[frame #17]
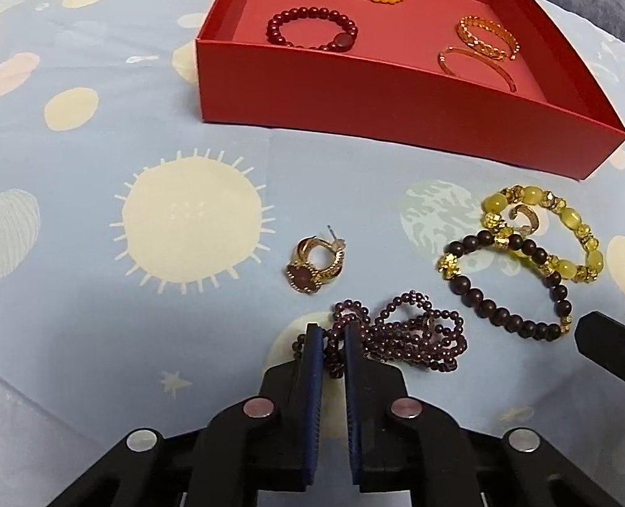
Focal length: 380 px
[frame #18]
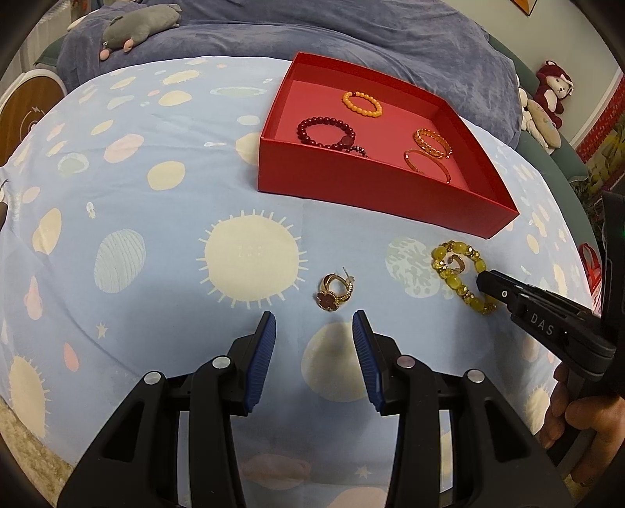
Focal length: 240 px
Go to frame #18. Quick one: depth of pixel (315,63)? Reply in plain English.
It's roughly 26.1 centimeters from the lens.

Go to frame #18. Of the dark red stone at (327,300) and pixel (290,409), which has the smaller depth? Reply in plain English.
Pixel (290,409), by the look of it.

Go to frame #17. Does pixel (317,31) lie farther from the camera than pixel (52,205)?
yes

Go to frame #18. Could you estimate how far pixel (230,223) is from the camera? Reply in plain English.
Pixel (230,223) sits about 15.6 centimeters away.

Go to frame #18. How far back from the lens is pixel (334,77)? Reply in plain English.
About 28.0 centimeters from the camera.

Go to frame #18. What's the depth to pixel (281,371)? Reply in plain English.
It's roughly 12.0 centimeters from the lens.

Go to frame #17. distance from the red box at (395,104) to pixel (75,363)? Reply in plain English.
It comes to 17.5 centimeters.

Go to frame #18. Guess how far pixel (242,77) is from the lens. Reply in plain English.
27.4 centimeters from the camera.

